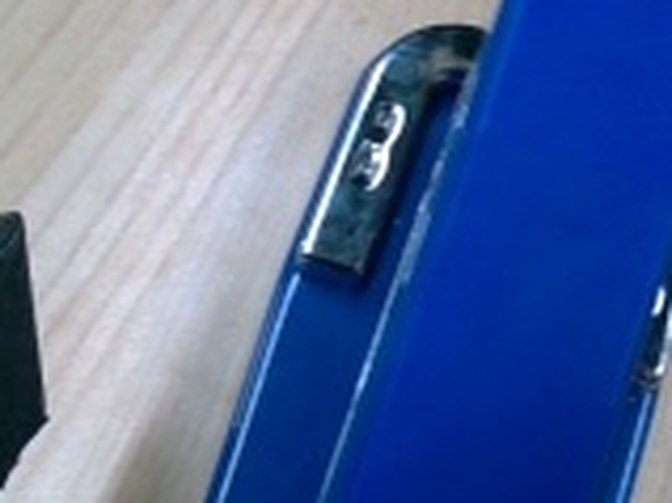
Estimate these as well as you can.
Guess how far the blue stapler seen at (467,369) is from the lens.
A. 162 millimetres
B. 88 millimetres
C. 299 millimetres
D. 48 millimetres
B. 88 millimetres
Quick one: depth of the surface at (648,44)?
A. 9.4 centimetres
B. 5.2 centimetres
A. 9.4 centimetres
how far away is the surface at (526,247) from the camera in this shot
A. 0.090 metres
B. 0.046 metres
A. 0.090 metres
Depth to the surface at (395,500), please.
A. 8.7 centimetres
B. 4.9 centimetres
A. 8.7 centimetres
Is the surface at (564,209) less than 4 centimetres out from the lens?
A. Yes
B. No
B. No
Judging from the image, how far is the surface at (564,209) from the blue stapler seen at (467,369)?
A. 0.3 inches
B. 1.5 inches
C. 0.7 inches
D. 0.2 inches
C. 0.7 inches
